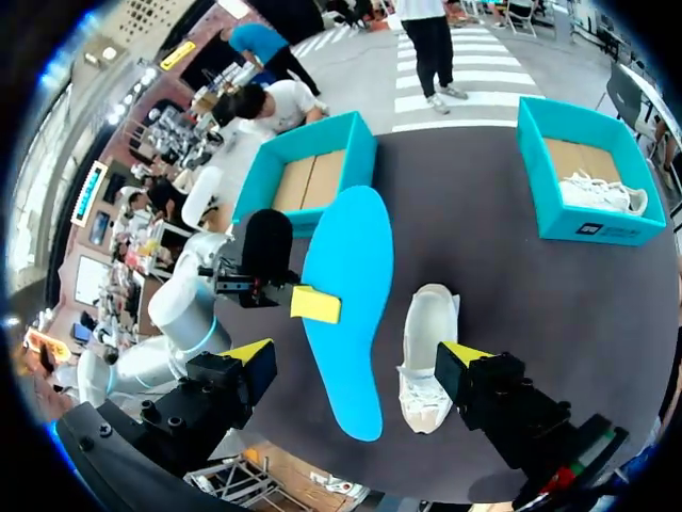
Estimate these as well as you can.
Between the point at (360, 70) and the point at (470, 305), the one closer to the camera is the point at (470, 305).
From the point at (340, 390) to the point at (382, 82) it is 267 cm.
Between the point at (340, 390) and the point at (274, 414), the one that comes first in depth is the point at (340, 390).
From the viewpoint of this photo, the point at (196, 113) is 305 cm away.
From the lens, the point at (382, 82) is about 185 cm away.
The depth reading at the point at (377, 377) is 43 cm.
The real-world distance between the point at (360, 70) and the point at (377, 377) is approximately 316 cm.
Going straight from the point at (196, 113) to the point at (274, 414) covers 541 cm.
